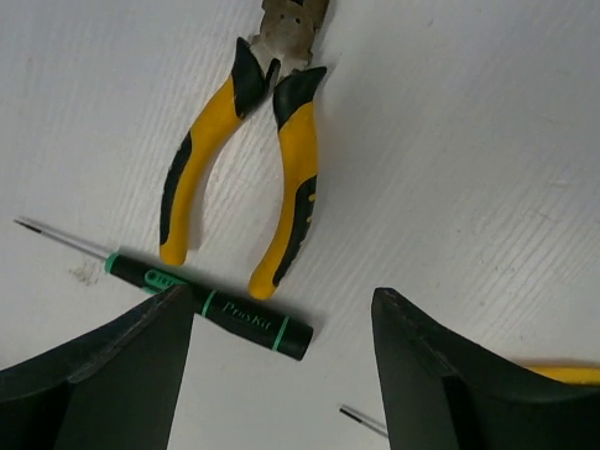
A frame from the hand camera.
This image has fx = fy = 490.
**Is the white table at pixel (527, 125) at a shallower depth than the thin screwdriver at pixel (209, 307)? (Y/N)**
Y.

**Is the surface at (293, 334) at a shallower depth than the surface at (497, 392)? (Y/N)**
N.

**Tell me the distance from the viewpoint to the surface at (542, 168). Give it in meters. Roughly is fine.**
0.18

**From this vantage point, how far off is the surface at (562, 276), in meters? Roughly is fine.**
0.19

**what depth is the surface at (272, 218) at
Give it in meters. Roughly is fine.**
0.20

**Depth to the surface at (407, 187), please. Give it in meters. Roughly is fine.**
0.19

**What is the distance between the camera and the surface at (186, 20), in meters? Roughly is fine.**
0.18

